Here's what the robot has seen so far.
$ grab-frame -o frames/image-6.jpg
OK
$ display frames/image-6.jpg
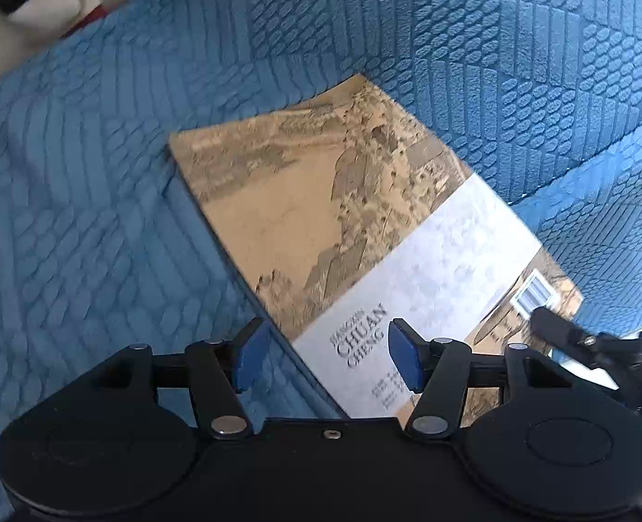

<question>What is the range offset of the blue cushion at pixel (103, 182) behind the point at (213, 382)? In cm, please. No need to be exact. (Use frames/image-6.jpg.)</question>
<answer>7 centimetres.</answer>
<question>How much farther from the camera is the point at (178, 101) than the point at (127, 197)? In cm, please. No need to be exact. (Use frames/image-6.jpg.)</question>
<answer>3 centimetres.</answer>
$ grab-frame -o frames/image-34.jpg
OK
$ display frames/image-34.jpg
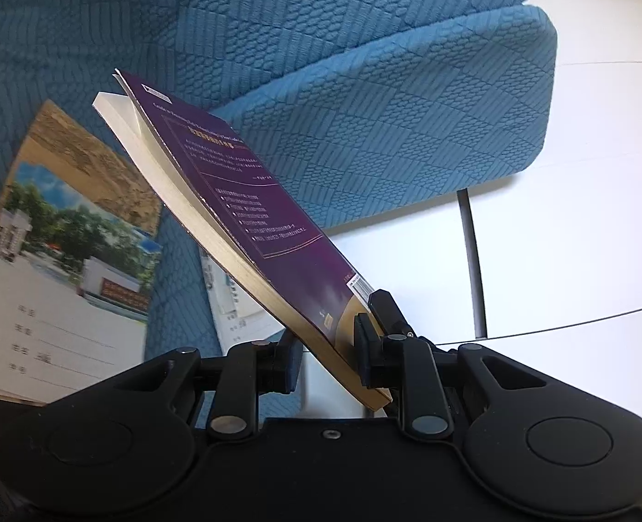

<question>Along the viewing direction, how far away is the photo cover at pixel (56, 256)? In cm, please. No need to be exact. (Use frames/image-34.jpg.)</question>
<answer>24 centimetres.</answer>
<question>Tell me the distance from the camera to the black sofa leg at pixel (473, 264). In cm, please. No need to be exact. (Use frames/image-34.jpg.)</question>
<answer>67 centimetres.</answer>
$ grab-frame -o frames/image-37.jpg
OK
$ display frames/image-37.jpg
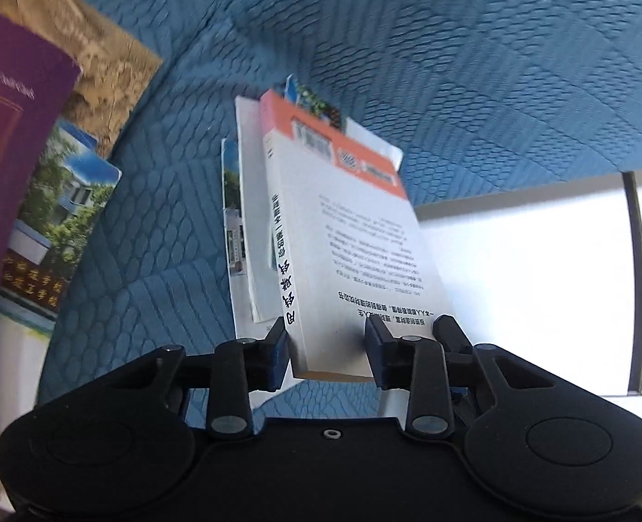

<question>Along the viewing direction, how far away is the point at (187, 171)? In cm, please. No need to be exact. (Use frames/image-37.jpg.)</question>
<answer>20 centimetres.</answer>
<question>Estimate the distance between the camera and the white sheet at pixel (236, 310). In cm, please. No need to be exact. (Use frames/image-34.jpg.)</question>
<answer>49 centimetres.</answer>
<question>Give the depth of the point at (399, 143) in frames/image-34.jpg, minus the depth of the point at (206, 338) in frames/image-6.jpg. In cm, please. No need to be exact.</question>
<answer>34 centimetres.</answer>
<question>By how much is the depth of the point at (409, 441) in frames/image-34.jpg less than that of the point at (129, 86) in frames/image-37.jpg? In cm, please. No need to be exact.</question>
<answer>10 centimetres.</answer>
